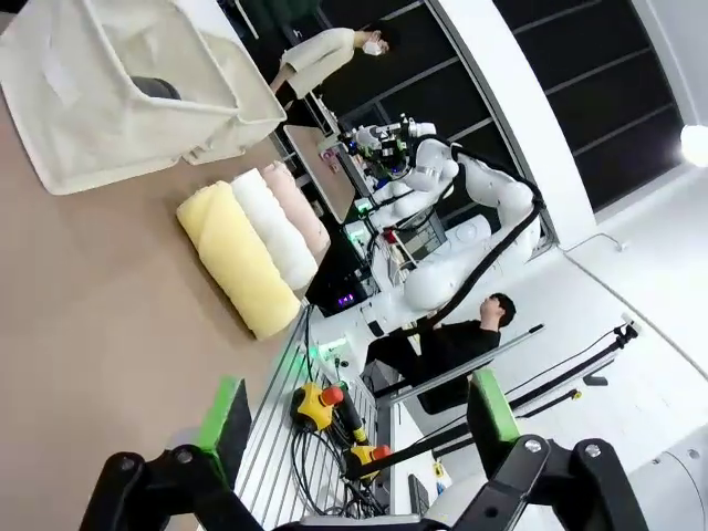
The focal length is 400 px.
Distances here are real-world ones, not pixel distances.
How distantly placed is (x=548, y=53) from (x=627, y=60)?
48.48 inches

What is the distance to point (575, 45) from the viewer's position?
12.732ft

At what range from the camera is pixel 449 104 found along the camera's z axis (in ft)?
14.37

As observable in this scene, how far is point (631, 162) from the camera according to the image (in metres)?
4.21

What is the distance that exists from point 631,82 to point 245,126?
5508 mm

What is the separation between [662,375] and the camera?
87.90 inches

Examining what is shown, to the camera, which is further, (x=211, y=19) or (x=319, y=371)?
(x=211, y=19)

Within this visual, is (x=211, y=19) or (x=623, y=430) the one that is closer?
(x=211, y=19)

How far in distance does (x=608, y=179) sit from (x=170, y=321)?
5.38 metres

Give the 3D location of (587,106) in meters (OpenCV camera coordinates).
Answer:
(2.926, -2.050, 4.092)

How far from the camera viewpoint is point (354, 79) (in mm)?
4375

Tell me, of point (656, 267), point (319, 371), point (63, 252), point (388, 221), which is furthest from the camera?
point (656, 267)

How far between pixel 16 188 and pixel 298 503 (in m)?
0.66

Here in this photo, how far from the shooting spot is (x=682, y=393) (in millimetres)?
2007

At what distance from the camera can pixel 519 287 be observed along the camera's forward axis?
14.081 ft

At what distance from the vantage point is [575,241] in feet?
14.63

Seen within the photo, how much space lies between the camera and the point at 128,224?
0.40m

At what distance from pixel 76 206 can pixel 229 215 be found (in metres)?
0.20

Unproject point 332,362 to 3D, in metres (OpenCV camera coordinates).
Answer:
(-0.052, 0.239, 1.043)

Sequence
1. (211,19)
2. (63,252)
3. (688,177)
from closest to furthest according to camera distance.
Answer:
(63,252)
(211,19)
(688,177)

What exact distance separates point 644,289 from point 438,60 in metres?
3.37

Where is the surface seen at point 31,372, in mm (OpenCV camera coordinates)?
(-232, 73, 218)

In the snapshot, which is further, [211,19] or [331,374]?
[211,19]
